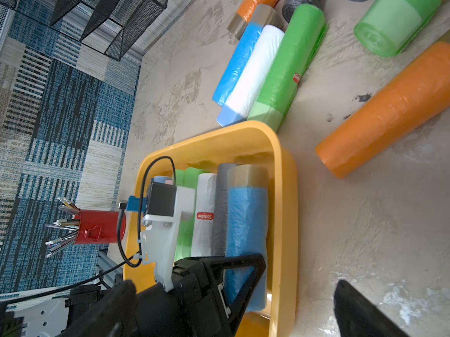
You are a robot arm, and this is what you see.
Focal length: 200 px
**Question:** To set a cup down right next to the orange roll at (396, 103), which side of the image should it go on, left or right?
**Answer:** right

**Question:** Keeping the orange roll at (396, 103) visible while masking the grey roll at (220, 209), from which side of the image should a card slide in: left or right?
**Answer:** left

